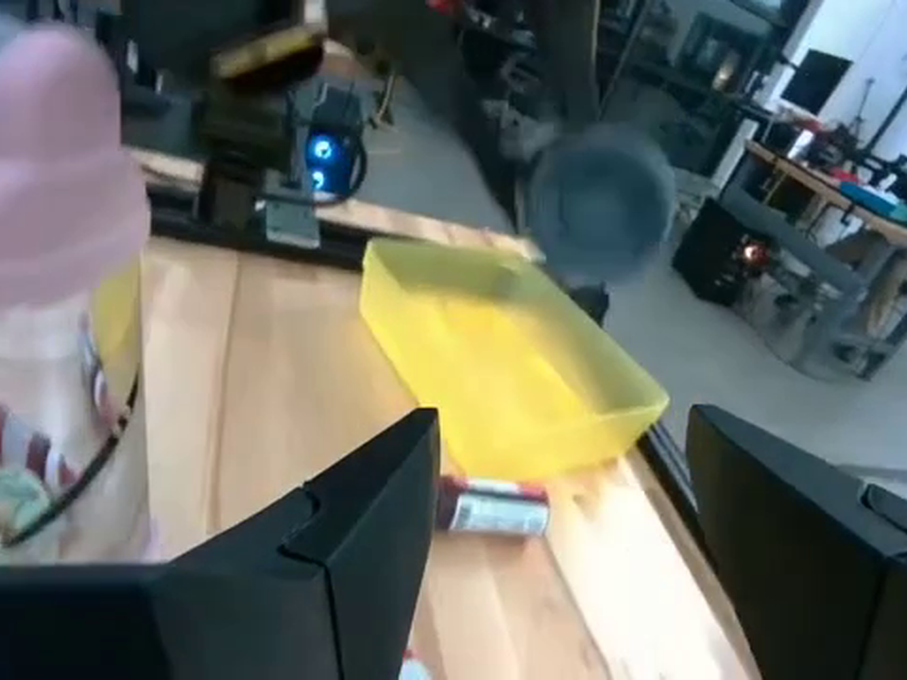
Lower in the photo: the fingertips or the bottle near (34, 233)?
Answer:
The fingertips.
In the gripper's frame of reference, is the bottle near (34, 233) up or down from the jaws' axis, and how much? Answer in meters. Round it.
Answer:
0.02 meters up.
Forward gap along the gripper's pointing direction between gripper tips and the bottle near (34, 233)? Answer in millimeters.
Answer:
Around 73 millimeters.
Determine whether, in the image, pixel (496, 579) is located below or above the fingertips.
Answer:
Below.
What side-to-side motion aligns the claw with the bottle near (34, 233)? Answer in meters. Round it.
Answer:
0.15 meters to the left.
